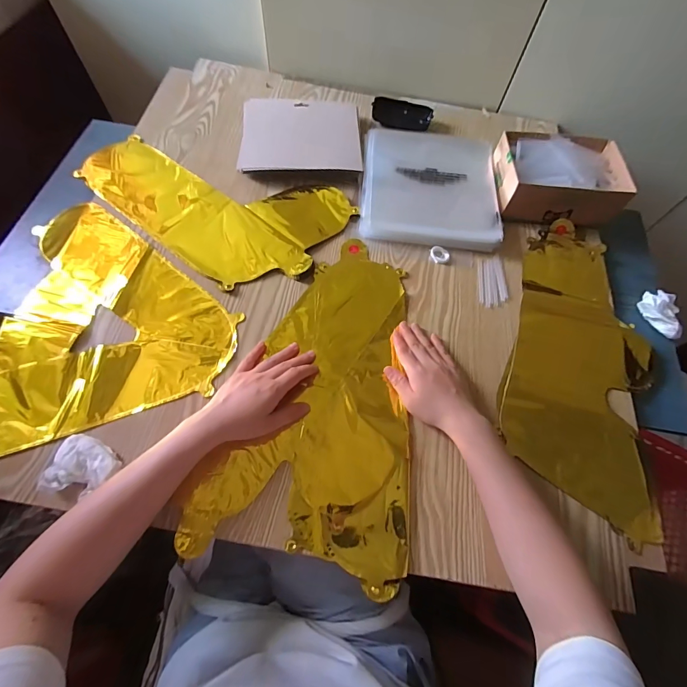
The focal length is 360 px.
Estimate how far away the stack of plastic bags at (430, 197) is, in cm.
58.9
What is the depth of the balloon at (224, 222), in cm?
56.4
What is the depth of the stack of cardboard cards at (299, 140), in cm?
61.4
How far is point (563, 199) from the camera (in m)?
0.54
